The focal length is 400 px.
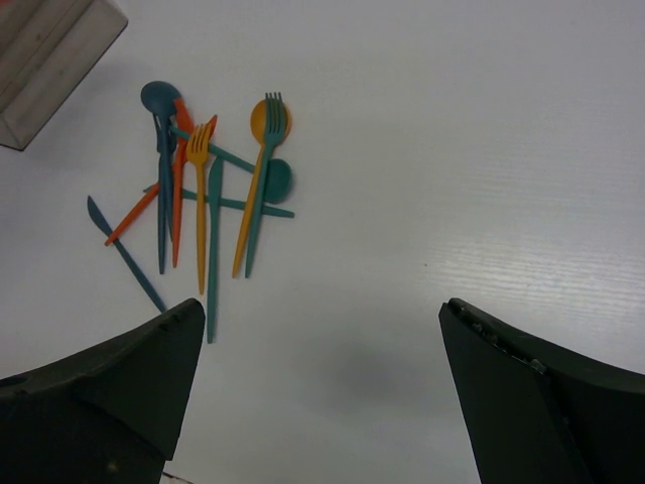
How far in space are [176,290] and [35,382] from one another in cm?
34.7

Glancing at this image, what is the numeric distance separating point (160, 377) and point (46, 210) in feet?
1.60

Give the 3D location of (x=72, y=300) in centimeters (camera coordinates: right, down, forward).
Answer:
(-29.4, 6.5, 45.1)

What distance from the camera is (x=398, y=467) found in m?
0.32

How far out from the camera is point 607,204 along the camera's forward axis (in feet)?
0.96

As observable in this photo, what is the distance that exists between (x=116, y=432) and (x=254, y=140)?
1.134 ft

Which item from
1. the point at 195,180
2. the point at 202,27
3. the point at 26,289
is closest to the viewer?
the point at 195,180

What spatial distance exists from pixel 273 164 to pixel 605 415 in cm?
34.6

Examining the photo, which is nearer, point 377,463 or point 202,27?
point 377,463

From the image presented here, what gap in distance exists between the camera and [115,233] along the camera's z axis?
432 millimetres

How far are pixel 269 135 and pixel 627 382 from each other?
35.6cm

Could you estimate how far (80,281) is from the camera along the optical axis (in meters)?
0.45

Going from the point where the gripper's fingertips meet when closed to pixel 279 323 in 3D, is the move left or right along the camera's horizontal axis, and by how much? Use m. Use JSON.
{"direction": "left", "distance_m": 0.042}

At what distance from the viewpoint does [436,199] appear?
1.091 ft

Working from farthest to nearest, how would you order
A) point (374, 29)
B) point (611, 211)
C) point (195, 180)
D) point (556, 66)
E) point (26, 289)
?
point (26, 289) > point (195, 180) > point (374, 29) > point (556, 66) > point (611, 211)

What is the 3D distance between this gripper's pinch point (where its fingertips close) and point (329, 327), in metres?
0.21

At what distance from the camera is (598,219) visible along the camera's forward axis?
292 mm

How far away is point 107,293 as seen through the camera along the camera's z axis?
0.43 meters

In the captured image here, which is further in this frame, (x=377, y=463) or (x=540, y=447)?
(x=377, y=463)

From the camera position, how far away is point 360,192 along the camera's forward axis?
35.5 cm

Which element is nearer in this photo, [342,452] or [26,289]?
[342,452]

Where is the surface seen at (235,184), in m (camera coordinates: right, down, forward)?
(-0.093, -0.061, 0.399)

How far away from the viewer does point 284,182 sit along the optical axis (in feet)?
1.21

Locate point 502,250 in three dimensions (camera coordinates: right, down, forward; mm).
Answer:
(138, 5, 311)

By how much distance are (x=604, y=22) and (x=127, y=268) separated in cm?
49.5

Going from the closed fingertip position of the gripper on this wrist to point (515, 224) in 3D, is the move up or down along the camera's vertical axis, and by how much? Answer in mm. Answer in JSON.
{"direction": "up", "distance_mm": 39}

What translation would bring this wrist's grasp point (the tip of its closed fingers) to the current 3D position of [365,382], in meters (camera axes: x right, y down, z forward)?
(0.034, 0.092, 0.183)
